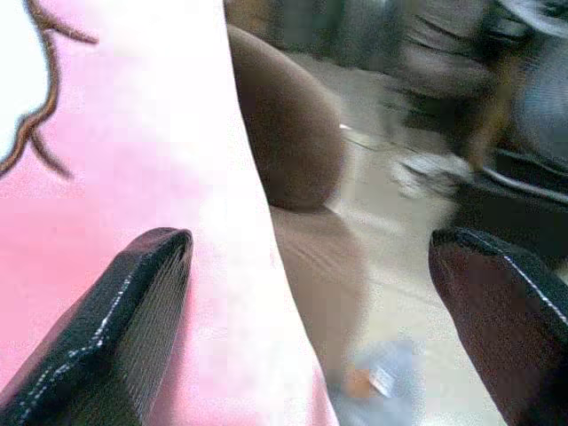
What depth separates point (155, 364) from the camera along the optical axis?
7.5cm

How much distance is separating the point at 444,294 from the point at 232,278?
0.073m

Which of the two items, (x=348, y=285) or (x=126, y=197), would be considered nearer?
(x=126, y=197)

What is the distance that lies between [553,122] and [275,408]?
42.96 inches

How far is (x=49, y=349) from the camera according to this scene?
57 millimetres

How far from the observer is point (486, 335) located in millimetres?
80

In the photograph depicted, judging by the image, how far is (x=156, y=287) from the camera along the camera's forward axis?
74 mm

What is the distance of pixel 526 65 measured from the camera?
941 mm

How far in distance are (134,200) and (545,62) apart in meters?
1.124

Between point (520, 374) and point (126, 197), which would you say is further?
point (126, 197)

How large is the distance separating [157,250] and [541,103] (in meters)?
1.130

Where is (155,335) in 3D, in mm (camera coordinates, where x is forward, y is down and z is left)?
(74, 26, 26)

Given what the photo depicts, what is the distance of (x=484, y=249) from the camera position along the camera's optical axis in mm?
80

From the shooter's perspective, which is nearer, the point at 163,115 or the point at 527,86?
the point at 163,115

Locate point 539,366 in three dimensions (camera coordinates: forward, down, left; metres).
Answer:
(0.065, 0.028, -0.046)

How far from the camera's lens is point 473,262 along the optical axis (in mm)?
83

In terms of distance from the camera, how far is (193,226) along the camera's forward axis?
129mm
